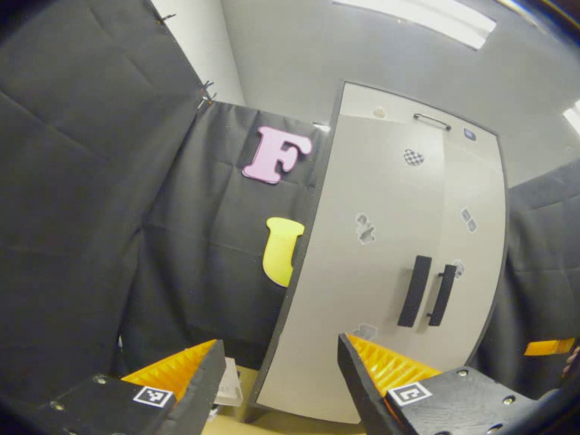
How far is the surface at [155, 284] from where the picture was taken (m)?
0.920 metres
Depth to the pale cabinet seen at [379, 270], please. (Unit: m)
0.439 metres
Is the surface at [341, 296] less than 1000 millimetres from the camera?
yes
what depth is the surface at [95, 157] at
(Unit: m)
0.640 metres
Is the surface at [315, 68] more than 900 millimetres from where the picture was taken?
yes
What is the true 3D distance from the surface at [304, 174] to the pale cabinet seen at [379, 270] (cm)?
90.8 centimetres
